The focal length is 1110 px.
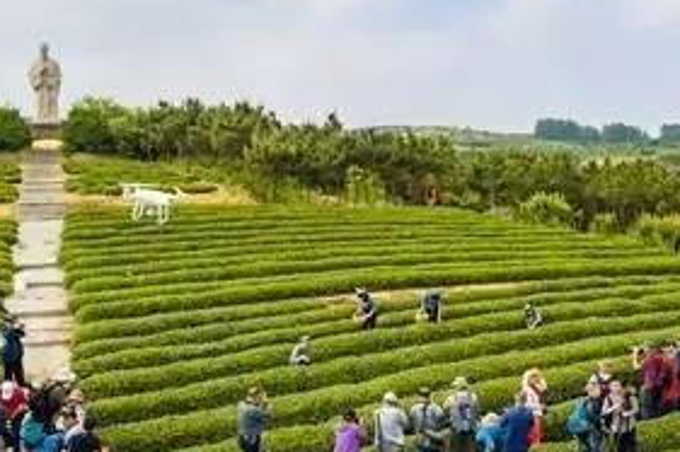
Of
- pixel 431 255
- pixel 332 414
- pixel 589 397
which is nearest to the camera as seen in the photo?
pixel 589 397

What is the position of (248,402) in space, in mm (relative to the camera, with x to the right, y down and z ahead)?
(-1493, 2907, 18346)

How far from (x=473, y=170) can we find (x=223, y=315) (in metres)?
37.0

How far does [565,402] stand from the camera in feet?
73.2

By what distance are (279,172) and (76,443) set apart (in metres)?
43.0

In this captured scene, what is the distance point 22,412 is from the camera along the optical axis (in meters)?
19.4

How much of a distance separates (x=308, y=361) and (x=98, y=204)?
28.7m

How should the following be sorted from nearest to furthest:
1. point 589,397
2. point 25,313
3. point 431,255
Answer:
point 589,397, point 25,313, point 431,255

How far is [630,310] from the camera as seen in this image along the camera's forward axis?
30.7 metres

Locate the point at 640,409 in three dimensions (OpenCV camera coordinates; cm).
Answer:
(554, 340, 1990)

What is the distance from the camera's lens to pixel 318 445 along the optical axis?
1937cm

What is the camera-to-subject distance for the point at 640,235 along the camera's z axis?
176ft

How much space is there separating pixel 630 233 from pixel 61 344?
35.0 m

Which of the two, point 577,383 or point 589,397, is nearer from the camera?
point 589,397

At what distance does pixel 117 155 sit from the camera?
238ft

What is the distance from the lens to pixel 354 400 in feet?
71.8

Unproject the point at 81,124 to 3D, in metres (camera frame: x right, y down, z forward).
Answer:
(-16.05, -6.28, 72.37)

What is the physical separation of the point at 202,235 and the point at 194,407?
20.6 metres

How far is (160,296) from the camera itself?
31.6 metres

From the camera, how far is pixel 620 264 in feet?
127

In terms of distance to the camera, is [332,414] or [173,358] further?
[173,358]

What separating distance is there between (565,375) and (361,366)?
4.48m

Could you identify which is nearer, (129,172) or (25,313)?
(25,313)
